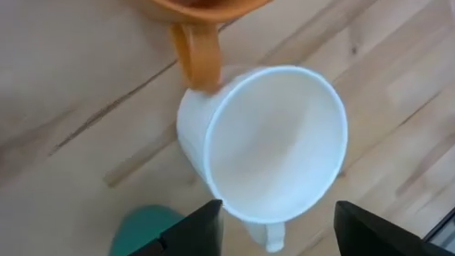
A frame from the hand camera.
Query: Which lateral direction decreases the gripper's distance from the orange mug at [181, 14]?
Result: left
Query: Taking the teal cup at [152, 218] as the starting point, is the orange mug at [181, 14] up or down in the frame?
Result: up
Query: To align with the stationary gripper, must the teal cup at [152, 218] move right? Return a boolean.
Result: true
